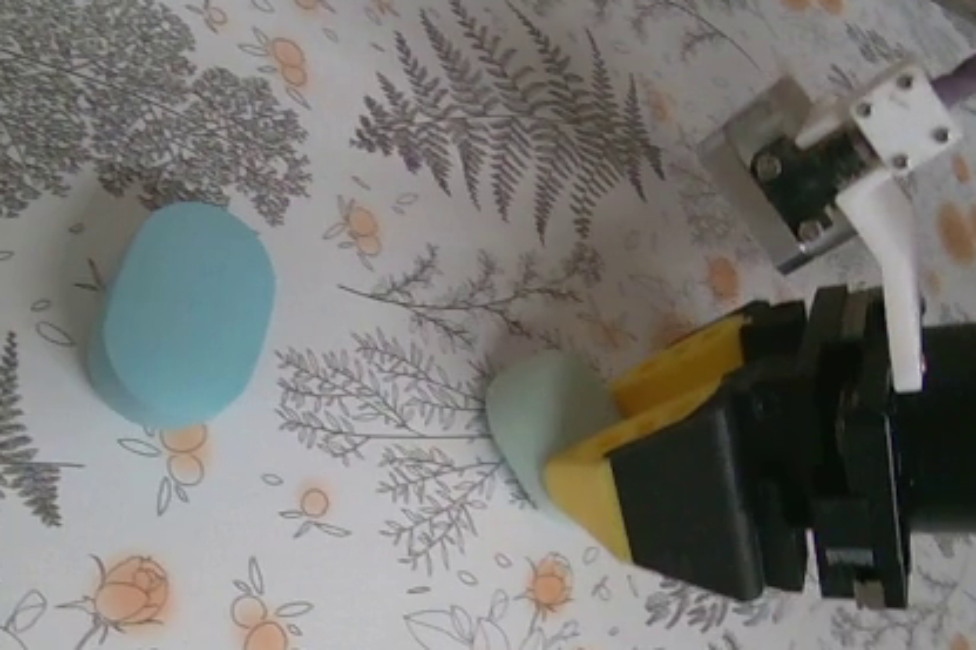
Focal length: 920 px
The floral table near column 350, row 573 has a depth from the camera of 10.5 inches.
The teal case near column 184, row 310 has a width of 1.6 inches.
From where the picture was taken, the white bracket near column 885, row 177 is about 7.9 inches away.
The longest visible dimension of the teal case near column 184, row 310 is 2.4 inches.
